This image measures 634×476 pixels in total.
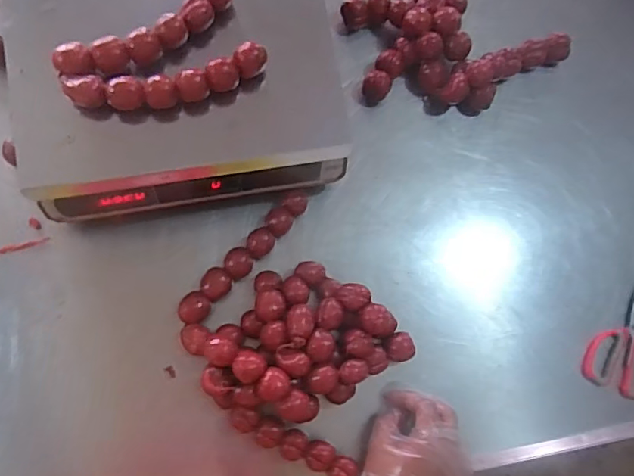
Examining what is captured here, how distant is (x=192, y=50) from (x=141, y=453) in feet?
1.508

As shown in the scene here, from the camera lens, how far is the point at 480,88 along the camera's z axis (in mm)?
688

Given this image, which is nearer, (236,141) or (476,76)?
(236,141)

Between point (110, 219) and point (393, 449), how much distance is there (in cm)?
42.0

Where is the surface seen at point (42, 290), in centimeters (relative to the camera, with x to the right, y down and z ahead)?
(-32.0, 6.2, 59.7)

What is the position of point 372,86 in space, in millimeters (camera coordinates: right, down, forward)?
(71, -193, 696)

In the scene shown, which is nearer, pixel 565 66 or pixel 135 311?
pixel 135 311

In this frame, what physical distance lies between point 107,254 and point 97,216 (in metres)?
0.050

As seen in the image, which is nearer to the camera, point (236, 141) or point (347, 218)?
point (236, 141)

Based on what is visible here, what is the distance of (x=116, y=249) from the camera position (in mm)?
619

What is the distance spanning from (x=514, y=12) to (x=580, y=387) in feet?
1.692

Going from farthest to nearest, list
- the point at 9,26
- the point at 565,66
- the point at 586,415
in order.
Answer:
the point at 565,66
the point at 586,415
the point at 9,26

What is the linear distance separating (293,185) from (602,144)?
40.5 cm

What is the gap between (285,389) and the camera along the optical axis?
544mm

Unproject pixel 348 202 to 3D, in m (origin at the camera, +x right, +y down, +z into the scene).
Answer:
(0.039, -0.043, 0.666)

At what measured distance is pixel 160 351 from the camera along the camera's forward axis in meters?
0.603

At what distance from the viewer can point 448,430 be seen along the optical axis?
57.0cm

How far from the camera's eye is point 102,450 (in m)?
0.574

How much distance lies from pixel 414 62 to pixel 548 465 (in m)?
1.192

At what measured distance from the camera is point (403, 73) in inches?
27.69

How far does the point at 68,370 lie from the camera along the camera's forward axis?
585 millimetres

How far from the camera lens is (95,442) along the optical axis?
0.575 meters

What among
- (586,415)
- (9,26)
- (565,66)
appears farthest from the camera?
(565,66)
